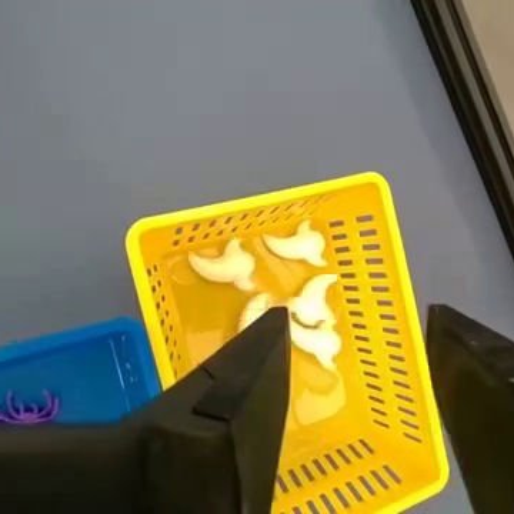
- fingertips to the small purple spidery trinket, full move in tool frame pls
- left 138 millimetres / down 81 millimetres / forward 69 millimetres
